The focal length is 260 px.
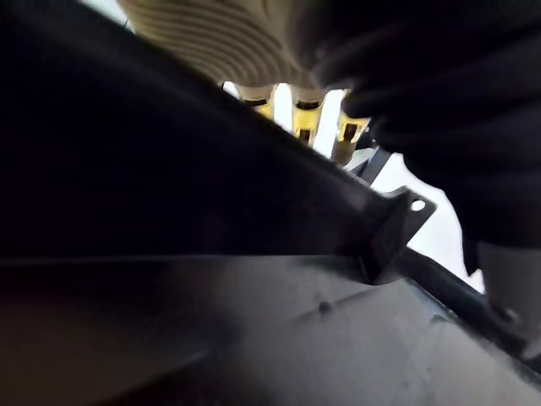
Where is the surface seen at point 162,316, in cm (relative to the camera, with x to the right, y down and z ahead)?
(-2.8, 2.4, 6.5)

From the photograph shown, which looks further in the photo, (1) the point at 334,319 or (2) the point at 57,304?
(1) the point at 334,319

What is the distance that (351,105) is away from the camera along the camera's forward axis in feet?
0.203

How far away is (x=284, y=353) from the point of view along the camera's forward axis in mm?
73

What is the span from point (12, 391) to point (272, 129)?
0.243ft

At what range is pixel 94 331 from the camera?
0.056m

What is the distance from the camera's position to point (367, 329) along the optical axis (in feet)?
0.300

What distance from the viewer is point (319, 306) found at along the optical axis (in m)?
0.090

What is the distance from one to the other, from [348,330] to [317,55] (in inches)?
3.13

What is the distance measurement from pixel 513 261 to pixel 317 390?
6.5cm

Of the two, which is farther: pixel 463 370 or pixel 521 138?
pixel 463 370

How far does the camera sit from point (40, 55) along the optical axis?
0.141 feet

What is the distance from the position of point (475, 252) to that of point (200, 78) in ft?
0.306

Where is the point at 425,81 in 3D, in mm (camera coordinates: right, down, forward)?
(30, -27, 53)

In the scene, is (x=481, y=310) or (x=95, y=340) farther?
(x=481, y=310)

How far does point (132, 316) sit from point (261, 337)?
1.30 inches

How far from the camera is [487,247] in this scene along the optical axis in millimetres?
77

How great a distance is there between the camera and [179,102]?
5.6 cm

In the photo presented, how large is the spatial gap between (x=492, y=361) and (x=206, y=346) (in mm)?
112

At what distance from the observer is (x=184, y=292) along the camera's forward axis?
7.1 cm

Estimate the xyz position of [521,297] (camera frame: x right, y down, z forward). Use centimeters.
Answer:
(7.3, 2.3, 7.8)
